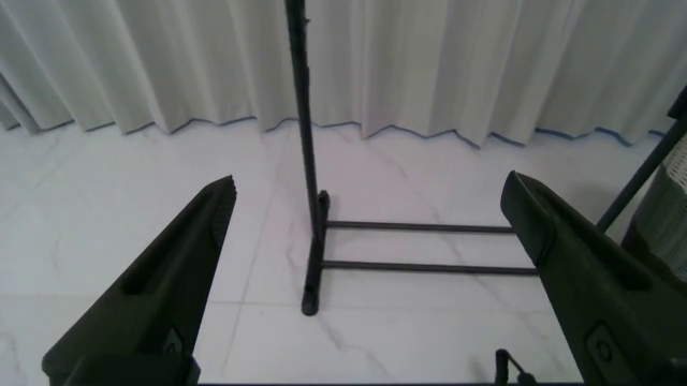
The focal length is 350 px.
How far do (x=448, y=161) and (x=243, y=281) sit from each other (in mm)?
833

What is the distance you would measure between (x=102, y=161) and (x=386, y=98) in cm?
108.5

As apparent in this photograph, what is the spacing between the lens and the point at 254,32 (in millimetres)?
1155

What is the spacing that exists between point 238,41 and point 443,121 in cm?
82.1

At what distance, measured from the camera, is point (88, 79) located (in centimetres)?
130.7

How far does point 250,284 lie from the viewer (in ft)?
2.94

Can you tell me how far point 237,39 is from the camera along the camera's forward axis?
1.17 meters

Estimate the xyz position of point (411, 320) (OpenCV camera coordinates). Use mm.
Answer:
(167, 300, 826)

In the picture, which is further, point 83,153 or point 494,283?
point 83,153

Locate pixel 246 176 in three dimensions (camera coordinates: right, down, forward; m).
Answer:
(-0.332, -0.062, 1.214)

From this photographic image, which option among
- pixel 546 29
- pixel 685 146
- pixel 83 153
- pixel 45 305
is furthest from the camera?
pixel 83 153

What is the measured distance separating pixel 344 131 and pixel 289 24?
85.3 cm

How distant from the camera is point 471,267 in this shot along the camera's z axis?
0.93 meters

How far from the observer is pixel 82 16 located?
3.771 feet

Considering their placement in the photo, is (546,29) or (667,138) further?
(546,29)

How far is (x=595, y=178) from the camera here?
4.012 ft

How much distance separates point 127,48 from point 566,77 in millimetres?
1590

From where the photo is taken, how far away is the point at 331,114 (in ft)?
4.52

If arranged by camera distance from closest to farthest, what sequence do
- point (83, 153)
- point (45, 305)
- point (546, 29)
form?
point (45, 305)
point (546, 29)
point (83, 153)

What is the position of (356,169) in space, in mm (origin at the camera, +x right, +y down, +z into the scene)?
(55, -87, 1246)

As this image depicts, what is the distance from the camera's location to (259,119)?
1334 mm

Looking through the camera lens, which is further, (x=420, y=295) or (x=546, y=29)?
(x=546, y=29)

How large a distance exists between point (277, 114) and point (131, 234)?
674 mm
